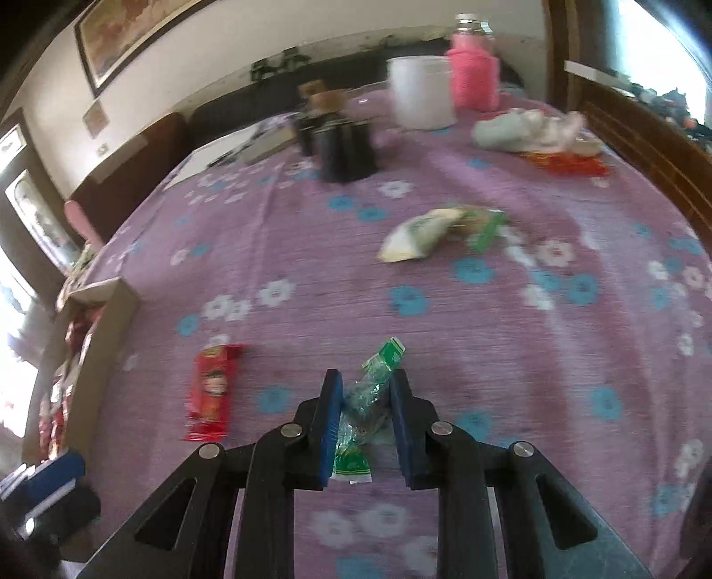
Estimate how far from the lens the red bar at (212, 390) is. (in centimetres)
13.5

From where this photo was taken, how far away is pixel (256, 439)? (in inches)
4.9

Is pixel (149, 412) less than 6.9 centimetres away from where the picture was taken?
no

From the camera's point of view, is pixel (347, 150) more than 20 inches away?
no

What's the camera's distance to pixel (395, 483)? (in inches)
4.0

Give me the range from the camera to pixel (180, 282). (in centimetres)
21.3

